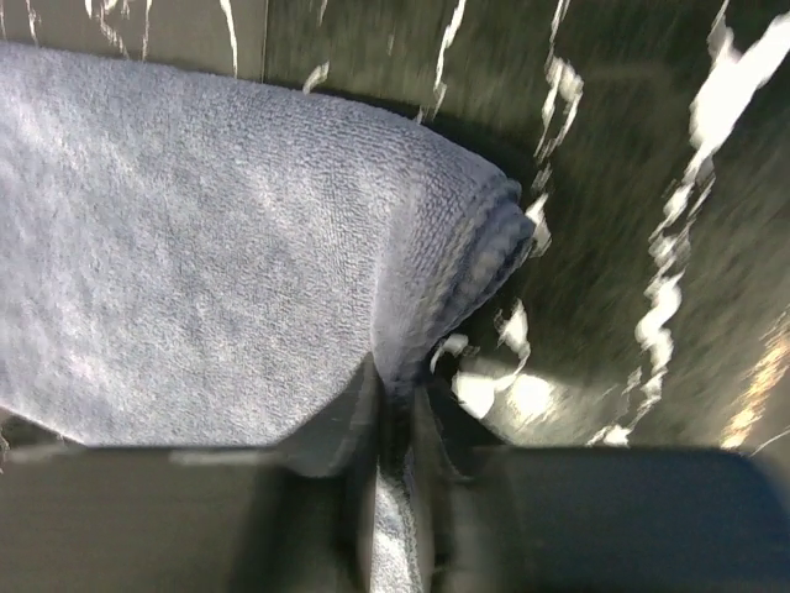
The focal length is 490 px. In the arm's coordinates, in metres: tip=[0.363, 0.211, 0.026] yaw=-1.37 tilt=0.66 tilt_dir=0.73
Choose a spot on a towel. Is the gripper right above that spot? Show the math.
Towel: pixel (215, 237)
Going straight down, the gripper lands at: (404, 353)
Error right in the picture: about -0.066 m
Error up in the picture: about 0.035 m
Picture right, in the arm's axes = (cos(yaw), sin(yaw)) = (cos(-1.37), sin(-1.37)) = (0.199, -0.980)
Picture up, in the arm's axes = (-sin(yaw), cos(yaw)) = (0.980, 0.199)
Move = error right * picture right + error up * picture up = -0.066 * (0.199, -0.980) + 0.035 * (0.980, 0.199) = (0.021, 0.072) m
Target = tip + move = (0.363, 0.211) + (0.021, 0.072) = (0.384, 0.283) m
Length of the move = sqrt(0.021^2 + 0.072^2) = 0.075 m
Lined up (within 0.02 m)? 0.075 >= 0.02, so no
